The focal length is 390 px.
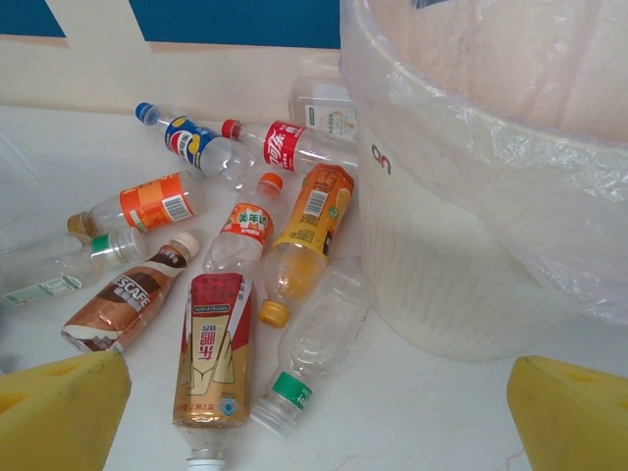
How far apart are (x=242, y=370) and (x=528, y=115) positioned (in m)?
0.38

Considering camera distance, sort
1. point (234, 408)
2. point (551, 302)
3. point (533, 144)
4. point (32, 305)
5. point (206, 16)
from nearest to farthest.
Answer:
point (533, 144) < point (551, 302) < point (234, 408) < point (32, 305) < point (206, 16)

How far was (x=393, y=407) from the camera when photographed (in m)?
0.37

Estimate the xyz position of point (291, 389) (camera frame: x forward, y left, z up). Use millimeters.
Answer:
(339, 18, -135)

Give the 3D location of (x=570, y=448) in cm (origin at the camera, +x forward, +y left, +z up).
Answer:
(7.2, -4.9, -4.0)

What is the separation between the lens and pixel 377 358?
395 millimetres

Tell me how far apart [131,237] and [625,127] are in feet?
1.65

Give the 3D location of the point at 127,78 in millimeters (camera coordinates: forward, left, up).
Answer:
(592, 286, 244)

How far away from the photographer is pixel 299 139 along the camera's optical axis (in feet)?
1.65

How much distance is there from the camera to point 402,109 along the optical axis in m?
0.18

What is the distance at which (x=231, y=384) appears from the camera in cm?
33.3

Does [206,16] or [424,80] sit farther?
[206,16]

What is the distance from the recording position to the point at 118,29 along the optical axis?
0.53 meters

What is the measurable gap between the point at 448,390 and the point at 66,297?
43.9cm

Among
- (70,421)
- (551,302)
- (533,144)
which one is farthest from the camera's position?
(551,302)

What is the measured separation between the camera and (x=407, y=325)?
370mm

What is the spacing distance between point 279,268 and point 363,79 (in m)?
0.24

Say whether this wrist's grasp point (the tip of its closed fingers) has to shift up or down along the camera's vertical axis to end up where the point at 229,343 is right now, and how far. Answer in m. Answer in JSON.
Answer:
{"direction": "down", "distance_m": 0.064}

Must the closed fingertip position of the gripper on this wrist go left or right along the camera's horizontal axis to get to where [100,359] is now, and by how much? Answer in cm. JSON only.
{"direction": "left", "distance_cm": 4.9}

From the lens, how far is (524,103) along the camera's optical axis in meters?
0.38

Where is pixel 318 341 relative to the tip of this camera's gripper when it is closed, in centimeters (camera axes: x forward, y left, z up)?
(26.8, -0.5, -6.6)

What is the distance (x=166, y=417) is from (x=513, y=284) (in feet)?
1.09

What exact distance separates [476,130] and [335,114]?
389 mm

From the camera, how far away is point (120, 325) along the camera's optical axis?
379 mm

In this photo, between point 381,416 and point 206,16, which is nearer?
point 381,416

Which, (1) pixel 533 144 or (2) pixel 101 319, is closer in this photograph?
(1) pixel 533 144

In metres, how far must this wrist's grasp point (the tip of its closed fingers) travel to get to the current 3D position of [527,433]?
0.05
